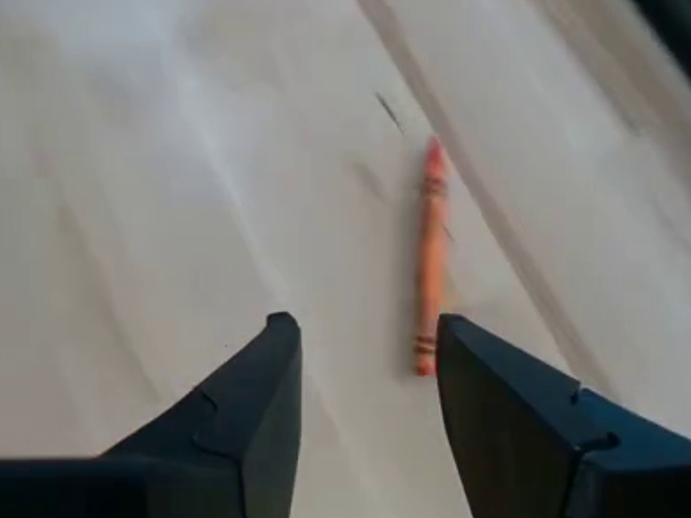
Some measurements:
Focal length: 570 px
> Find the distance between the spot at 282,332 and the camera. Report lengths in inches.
3.7 in
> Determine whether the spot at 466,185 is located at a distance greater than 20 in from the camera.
no
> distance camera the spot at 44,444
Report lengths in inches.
8.9 in
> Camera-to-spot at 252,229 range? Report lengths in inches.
9.2 in
